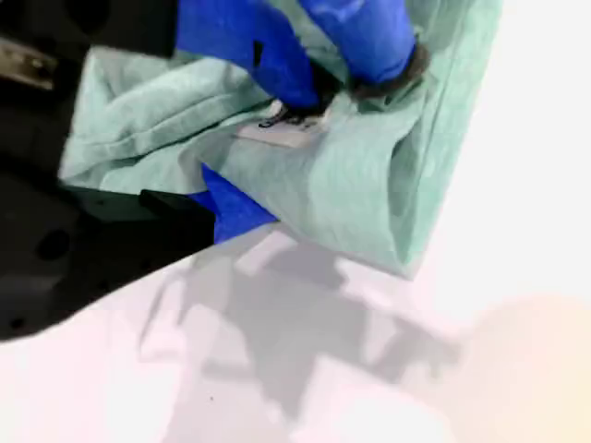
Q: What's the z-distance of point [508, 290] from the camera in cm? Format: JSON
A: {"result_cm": 8.5}
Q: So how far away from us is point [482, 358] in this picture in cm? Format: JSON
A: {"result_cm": 8.6}
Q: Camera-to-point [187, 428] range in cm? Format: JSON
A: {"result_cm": 12.9}
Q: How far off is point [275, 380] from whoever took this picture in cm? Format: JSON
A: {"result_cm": 11.4}
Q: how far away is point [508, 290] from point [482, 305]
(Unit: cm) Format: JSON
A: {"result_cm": 0.7}
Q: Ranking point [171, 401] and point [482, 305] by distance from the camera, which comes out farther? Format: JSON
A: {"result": "point [171, 401]"}
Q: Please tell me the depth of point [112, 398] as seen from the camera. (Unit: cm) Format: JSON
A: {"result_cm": 15.2}
